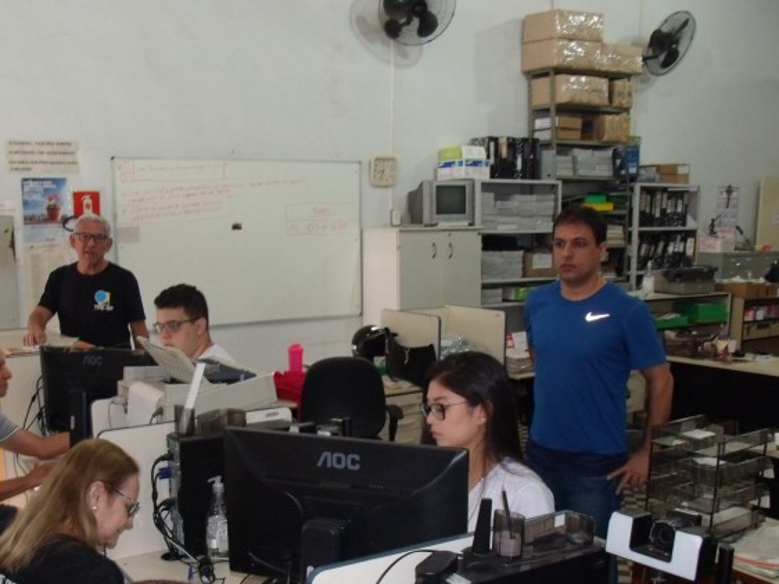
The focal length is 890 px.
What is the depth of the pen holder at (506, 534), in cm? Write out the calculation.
Endpoints: (509, 512), (506, 559)
True size ≈ 8.3 cm
Apparent size = sqrt((509 - 506)^2 + (559 - 512)^2) = 47 px
Depth = focal length * true size / apparent size = 890 * 8.3 / 47 = 157.2 cm
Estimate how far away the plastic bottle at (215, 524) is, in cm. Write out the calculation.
Endpoints: (214, 478), (217, 560)
True size ≈ 22.8 cm
Apparent size = sqrt((217 - 214)^2 + (560 - 478)^2) = 82 px
Depth = focal length * true size / apparent size = 890 * 22.8 / 82 = 247.5 cm
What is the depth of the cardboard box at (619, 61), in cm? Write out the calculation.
Endpoints: (596, 60), (643, 64)
True size ≈ 37.4 cm
Apparent size = sqrt((643 - 596)^2 + (64 - 60)^2) = 47 px
Depth = focal length * true size / apparent size = 890 * 37.4 / 47 = 708.2 cm
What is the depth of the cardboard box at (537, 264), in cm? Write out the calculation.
Endpoints: (522, 263), (552, 263)
True size ≈ 24.0 cm
Apparent size = 552 - 522 = 30 px
Depth = focal length * true size / apparent size = 890 * 24.0 / 30 = 712.0 cm
